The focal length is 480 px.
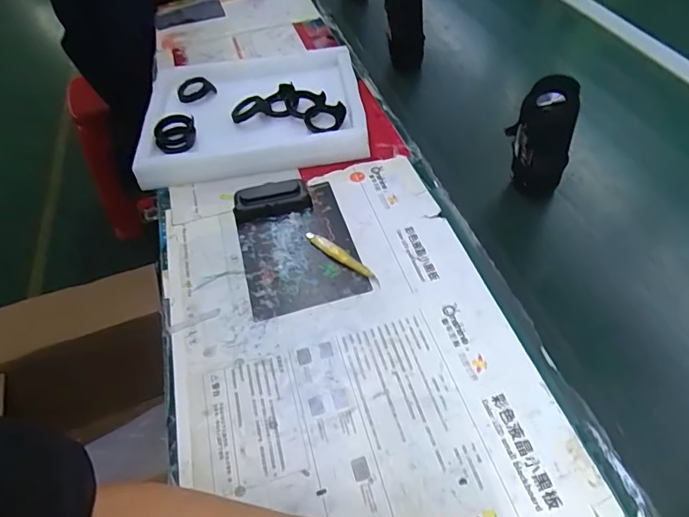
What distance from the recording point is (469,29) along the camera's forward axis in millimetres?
1088

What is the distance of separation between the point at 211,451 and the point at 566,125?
0.552m

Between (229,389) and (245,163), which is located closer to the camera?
(229,389)

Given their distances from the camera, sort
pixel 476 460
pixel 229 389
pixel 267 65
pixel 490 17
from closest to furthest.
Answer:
pixel 476 460, pixel 229 389, pixel 267 65, pixel 490 17

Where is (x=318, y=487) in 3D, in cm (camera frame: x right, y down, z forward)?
(-2.4, 20.9, 43.9)

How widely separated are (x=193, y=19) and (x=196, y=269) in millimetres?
859

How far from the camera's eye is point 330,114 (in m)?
0.788

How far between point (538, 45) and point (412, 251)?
892mm

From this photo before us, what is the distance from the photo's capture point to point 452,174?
973 mm

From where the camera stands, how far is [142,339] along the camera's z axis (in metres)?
1.184

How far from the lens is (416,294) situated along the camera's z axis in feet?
1.868

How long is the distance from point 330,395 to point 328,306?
11.5cm

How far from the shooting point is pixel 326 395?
499mm

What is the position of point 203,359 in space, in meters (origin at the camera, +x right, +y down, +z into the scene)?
(-0.158, 0.113, 0.538)

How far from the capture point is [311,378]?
51.3 cm

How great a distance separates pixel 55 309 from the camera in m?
1.185

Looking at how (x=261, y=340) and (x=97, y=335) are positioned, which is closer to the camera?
(x=261, y=340)

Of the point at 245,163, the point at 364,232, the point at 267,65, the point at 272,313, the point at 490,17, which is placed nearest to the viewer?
the point at 272,313

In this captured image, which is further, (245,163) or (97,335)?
(97,335)

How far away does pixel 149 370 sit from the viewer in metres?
1.247

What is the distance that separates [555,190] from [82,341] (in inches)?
43.03

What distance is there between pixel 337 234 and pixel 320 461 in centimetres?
30.0

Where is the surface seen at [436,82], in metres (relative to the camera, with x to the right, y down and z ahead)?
(0.167, -0.320, 0.875)
